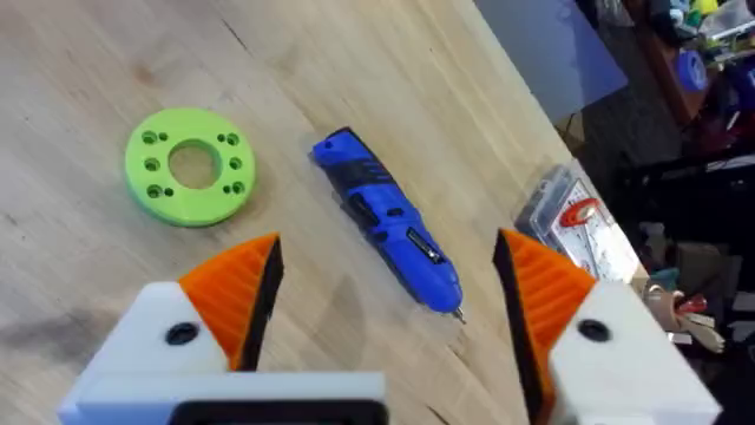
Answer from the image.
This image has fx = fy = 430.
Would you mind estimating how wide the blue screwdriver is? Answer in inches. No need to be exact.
2 inches.
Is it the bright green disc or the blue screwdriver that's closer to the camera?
The bright green disc.
